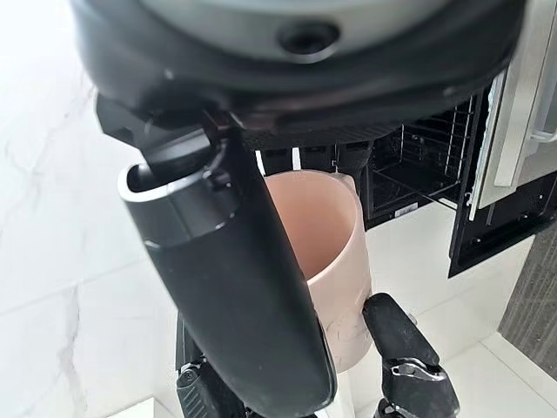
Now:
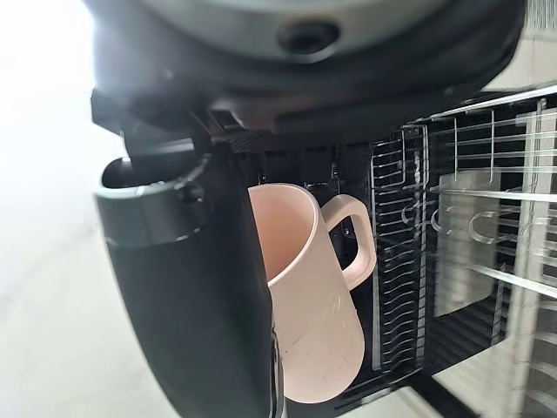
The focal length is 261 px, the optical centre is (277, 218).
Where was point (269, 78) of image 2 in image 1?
on the gripper
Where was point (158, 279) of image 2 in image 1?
on the gripper
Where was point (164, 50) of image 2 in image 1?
on the gripper
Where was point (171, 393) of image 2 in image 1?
on the gripper
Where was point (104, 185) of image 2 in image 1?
on the gripper
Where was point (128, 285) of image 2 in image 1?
on the gripper
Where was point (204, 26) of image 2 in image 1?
on the gripper
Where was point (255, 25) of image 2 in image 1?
on the gripper
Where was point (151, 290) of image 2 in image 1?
on the gripper
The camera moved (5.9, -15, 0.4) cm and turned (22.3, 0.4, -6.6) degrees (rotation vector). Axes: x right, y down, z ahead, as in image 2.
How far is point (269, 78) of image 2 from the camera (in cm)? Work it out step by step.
Same point in image 1: it moves with the camera, so can't triangulate
Estimated depth ~ 4.7 cm
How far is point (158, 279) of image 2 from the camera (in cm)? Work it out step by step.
Same point in image 1: it moves with the camera, so can't triangulate
Estimated depth ~ 5.5 cm
